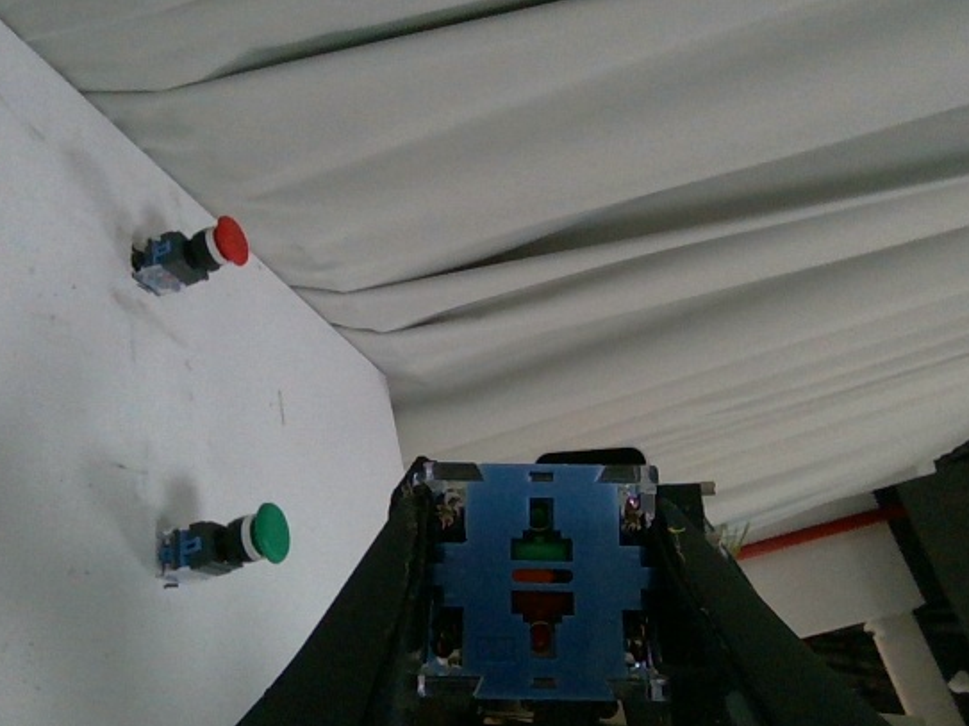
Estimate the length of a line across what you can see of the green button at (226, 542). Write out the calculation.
Real size: about 8.3 cm
Edge pixels: (155, 557), (290, 530)
Size in pixels = sqrt((290 - 155)^2 + (557 - 530)^2) = 138 px
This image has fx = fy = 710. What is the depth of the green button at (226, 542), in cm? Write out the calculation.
Distance = focal length * real size / size in pixels = 710 * 8.3 / 138 = 42.7 cm
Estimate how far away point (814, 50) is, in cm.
56.9
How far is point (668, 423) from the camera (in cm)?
123.7
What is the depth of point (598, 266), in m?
0.809
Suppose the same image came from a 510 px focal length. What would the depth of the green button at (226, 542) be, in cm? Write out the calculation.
Distance = focal length * real size / size in pixels = 510 * 8.3 / 138 = 30.7 cm
